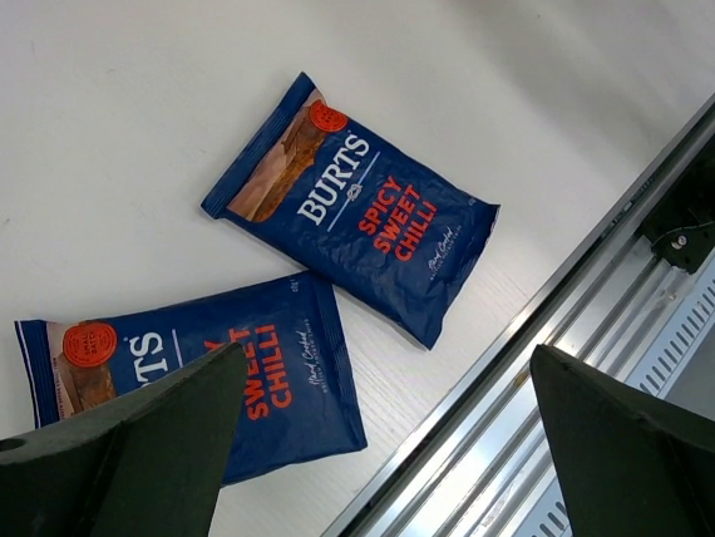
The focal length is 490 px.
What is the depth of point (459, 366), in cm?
38.8
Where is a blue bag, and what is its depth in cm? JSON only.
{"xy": [316, 186], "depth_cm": 36.2}
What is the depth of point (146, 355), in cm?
30.3
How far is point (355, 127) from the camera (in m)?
0.379
